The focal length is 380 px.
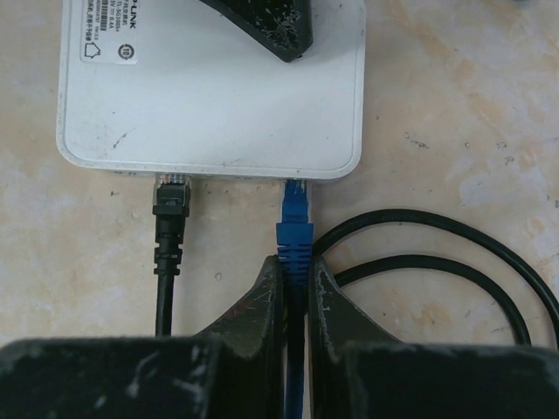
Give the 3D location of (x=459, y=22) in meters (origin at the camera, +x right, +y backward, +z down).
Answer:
(0.075, -0.152, -0.078)

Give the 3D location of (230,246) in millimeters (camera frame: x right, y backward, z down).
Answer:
(-19, -153, 15)

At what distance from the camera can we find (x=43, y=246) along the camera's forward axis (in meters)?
0.154

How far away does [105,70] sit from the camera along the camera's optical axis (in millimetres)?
131

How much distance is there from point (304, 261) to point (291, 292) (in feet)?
0.093

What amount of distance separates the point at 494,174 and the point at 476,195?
1.2cm

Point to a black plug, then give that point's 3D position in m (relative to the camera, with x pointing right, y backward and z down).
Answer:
(170,201), at (-0.038, -0.137, -0.003)

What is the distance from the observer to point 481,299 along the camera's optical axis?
0.494 ft

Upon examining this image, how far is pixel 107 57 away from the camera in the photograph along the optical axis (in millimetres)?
131

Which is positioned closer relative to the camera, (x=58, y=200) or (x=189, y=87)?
(x=189, y=87)

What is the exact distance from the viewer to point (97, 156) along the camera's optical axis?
0.131m

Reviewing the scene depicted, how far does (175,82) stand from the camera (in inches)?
5.15

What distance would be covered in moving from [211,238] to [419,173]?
0.290 ft

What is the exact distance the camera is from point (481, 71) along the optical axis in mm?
151

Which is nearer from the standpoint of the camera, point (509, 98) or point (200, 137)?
point (200, 137)

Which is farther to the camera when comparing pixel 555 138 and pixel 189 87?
pixel 555 138

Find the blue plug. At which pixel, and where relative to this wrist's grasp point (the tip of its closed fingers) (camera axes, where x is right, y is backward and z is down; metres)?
(294, 218), offset (-0.003, 0.014, -0.018)

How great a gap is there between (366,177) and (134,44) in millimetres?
97

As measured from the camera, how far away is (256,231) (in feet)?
0.501

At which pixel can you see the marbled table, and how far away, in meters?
(507,105), 0.151 meters
